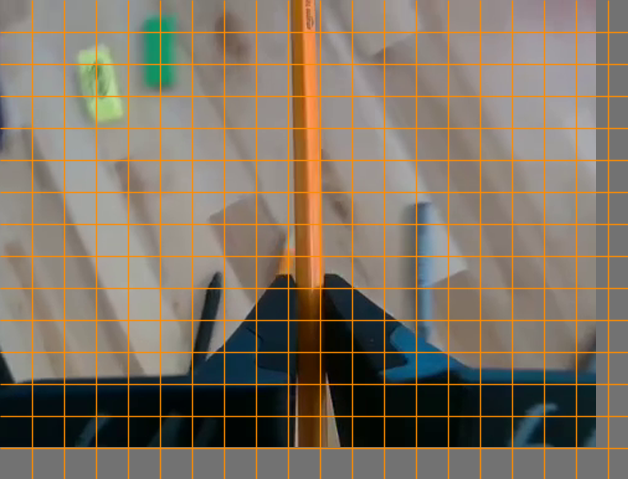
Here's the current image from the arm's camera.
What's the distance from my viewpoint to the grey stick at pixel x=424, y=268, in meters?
0.252 meters or so.
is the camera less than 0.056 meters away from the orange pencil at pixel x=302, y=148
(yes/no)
no
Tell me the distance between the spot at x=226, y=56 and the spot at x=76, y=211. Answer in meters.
About 0.148 meters, straight-line.
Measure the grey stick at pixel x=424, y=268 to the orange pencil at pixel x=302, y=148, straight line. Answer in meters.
Around 0.179 meters, point to point.
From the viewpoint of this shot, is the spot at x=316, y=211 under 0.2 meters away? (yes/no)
yes
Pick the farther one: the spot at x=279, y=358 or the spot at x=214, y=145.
The more distant is the spot at x=214, y=145.
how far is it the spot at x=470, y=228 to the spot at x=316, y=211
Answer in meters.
Best guess: 0.184 meters.
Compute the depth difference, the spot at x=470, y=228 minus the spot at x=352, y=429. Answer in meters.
It's 0.178 meters deeper.
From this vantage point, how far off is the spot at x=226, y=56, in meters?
I'd estimate 0.263 meters.
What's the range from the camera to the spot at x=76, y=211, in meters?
It's about 0.271 meters away.
